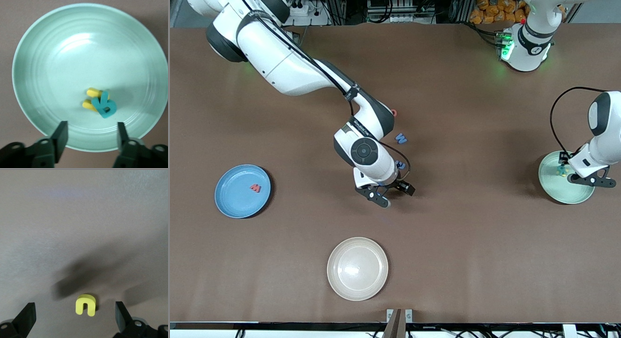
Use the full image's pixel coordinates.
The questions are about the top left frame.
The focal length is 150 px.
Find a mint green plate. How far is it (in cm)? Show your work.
Location: (35, 33)
Opposite edges: (21, 39), (161, 115)
Size in pixels = √((161 − 21)² + (115 − 39)²) = 159 px
Real size ≈ 19.5 cm
Depth = focal length × real size ÷ size in pixels = 150 × 19.5 ÷ 159 = 18.4 cm
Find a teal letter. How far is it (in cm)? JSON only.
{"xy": [104, 106], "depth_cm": 20.6}
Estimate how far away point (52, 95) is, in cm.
22.0
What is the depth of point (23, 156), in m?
0.104
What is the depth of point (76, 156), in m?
0.260
